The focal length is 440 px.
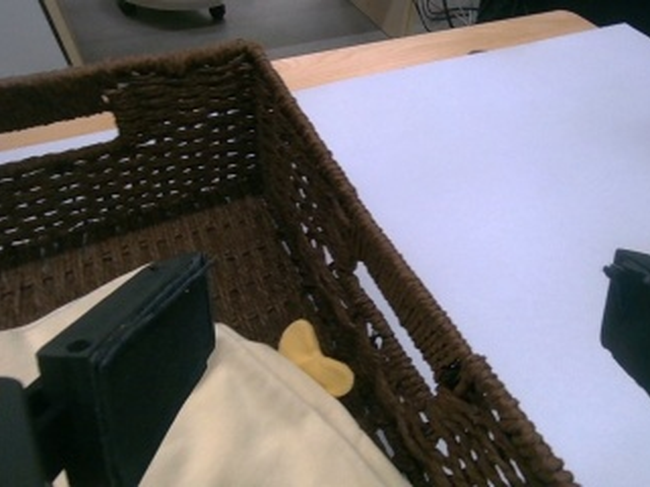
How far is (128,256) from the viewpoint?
0.31m

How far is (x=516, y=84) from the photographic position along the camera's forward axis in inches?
19.24

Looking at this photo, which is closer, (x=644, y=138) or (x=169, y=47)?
(x=644, y=138)

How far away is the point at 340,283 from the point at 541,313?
157mm

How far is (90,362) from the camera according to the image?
0.199ft

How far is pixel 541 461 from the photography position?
13.3 centimetres

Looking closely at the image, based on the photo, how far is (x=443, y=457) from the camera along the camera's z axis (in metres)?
0.19

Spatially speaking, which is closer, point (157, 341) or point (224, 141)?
point (157, 341)

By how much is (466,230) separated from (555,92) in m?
0.26

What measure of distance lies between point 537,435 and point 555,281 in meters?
0.21

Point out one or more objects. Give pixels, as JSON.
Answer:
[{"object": "cloth", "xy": [267, 431]}]

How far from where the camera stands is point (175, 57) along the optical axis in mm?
261

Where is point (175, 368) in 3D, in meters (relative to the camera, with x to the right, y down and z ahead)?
(-0.026, 0.022, 0.080)

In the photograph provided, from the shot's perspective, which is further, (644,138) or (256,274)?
(644,138)

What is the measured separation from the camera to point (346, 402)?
0.828ft

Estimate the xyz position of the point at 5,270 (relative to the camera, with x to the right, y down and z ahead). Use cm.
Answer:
(-20.5, 1.8, 30.0)

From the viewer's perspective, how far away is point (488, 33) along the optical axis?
59.8 cm

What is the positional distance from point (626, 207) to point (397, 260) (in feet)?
1.00
